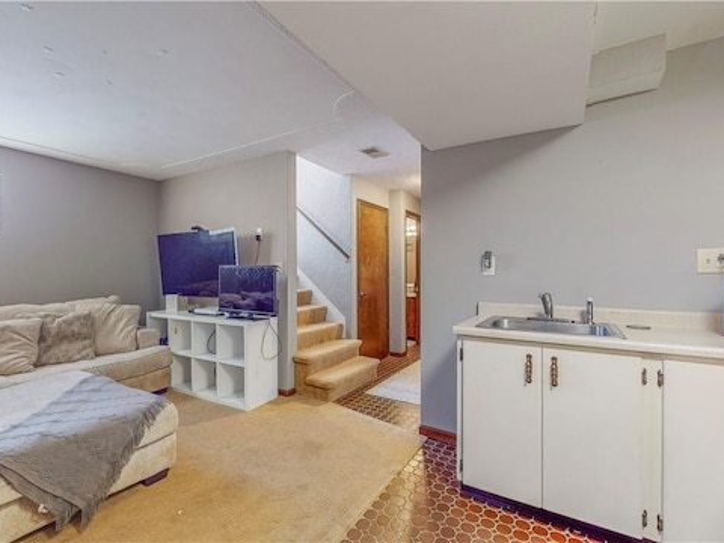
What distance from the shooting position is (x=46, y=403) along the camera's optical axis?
195 centimetres

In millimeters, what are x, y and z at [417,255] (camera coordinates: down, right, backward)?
(-267, 894, -6094)

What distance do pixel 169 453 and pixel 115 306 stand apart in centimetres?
203

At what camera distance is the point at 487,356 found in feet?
6.12

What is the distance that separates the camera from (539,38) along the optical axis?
1.36 m

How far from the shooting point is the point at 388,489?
1994 mm

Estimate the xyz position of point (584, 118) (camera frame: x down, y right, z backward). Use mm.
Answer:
(-871, 1254, -2124)

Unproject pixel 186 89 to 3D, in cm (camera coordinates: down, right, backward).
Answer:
(-114, -111, -220)

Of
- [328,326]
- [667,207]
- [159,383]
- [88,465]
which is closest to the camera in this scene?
[88,465]

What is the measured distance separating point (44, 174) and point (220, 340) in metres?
2.42

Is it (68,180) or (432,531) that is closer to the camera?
(432,531)

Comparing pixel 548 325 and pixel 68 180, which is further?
pixel 68 180

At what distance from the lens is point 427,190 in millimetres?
2647

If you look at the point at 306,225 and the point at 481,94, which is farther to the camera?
the point at 306,225

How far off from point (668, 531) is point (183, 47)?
3.08m

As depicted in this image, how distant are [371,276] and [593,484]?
3342mm

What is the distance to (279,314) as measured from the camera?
136 inches

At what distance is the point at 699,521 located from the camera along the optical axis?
151 cm

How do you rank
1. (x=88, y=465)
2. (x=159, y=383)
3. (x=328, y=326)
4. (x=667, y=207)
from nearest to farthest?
1. (x=88, y=465)
2. (x=667, y=207)
3. (x=159, y=383)
4. (x=328, y=326)

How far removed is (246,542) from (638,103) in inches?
115

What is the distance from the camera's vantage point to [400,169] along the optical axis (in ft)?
13.7

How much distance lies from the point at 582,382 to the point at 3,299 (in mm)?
4567

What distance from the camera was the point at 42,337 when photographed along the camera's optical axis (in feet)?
9.37
